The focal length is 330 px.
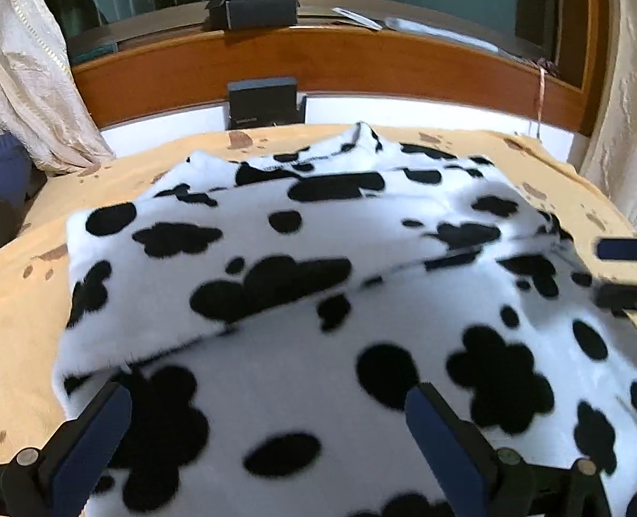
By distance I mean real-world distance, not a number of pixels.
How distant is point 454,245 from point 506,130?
0.542 metres

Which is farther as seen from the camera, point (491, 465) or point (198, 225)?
point (198, 225)

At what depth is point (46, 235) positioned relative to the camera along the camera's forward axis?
0.865ft

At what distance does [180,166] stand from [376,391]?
11.23 inches

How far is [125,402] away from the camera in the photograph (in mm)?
88

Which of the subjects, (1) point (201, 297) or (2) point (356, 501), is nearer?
(2) point (356, 501)

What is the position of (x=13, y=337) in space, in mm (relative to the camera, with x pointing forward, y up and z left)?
(170, -57, 235)

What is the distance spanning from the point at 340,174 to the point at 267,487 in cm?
24.8

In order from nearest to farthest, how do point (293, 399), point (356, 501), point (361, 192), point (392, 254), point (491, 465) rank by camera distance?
point (491, 465)
point (356, 501)
point (293, 399)
point (392, 254)
point (361, 192)

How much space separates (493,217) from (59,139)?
54.2cm

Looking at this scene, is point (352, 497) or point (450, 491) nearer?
point (450, 491)

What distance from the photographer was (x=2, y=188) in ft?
0.843

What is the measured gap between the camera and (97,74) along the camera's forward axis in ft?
1.127

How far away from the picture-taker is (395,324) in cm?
18.3

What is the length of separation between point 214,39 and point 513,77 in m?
0.546

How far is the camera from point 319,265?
19.4 centimetres

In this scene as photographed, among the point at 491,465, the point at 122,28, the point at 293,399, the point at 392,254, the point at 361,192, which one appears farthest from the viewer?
the point at 122,28

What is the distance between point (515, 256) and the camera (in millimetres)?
240

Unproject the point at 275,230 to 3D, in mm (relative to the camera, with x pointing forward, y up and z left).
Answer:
(219, 19, 28)

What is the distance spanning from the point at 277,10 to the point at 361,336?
419 millimetres

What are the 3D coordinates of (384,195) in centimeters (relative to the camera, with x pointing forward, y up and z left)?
(26.5, 5.1, -5.5)

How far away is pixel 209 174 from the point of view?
30.5 centimetres

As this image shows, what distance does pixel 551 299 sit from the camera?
20.7 cm
